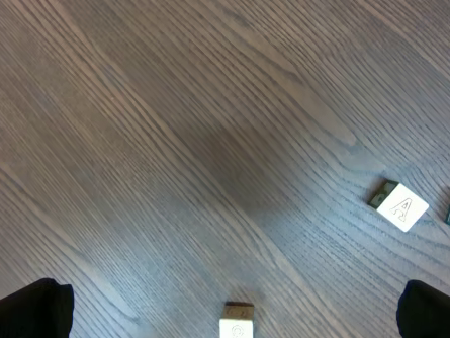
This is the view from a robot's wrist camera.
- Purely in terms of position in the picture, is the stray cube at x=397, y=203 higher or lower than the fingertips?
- The stray cube at x=397, y=203 is higher in the picture.
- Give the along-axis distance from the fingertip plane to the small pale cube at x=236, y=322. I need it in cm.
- That'd be 14.4 cm.
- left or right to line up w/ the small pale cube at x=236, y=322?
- Right, I think.
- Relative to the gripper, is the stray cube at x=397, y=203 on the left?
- no
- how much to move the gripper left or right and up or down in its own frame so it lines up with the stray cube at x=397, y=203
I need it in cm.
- It's 14.6 cm right and 6.3 cm down in the gripper's frame.
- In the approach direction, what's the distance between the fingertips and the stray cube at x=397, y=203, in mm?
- 165 mm forward.
